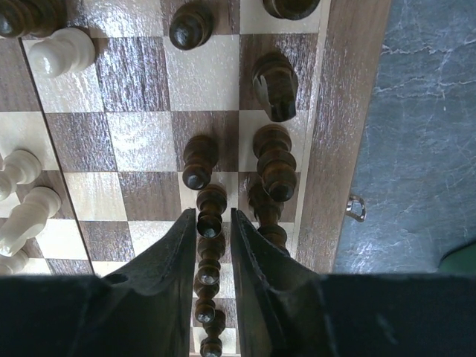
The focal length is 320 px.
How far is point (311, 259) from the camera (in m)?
0.183
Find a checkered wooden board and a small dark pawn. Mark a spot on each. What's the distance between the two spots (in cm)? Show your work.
Checkered wooden board: pixel (105, 120), depth ≈ 14.5 cm
Small dark pawn: pixel (277, 167), depth ≈ 11.6 cm
Difference in the image plane ≈ 7.5 cm
Depth difference = 14.5 - 11.6 = 2.9 cm
Straight-line distance = sqrt(difference in the image plane^2 + depth difference^2) = sqrt(7.5^2 + 2.9^2) = 8.0 cm
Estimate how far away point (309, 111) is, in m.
0.138
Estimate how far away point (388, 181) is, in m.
0.182
